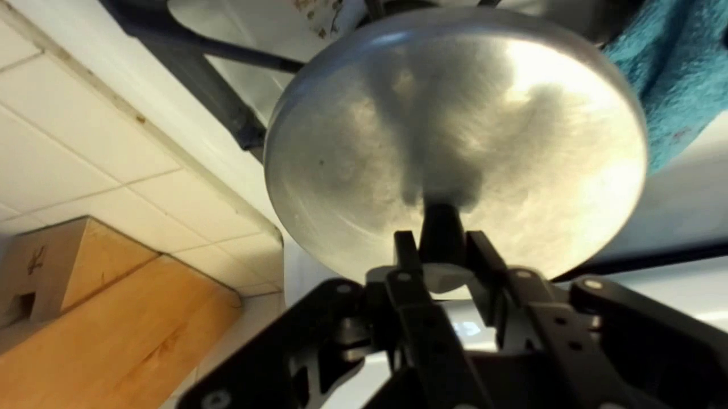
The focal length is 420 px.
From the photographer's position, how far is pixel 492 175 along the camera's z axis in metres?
0.16

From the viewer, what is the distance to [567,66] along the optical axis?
12.3 cm

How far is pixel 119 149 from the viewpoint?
296mm

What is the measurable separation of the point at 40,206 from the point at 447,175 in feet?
1.18

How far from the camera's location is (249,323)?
0.52 m

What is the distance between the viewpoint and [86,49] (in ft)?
0.76

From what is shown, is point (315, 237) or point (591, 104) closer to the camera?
point (591, 104)

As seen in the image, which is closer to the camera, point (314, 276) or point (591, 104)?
point (591, 104)

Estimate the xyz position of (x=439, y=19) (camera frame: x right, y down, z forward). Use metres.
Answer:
(0.021, -0.055, 0.122)

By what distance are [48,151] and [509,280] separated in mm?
322

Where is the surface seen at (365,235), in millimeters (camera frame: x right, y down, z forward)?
(-1, 13, 190)

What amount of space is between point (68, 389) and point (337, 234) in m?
0.27

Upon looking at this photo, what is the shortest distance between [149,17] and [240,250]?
0.878 ft

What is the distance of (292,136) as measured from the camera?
154 millimetres

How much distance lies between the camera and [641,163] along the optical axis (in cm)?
14.6

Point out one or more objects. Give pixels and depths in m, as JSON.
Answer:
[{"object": "wooden box", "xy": [114, 317], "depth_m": 0.358}, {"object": "round silvery lid", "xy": [352, 165], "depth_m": 0.159}]

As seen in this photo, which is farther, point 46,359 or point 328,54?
point 46,359

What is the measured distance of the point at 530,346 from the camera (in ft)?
0.33
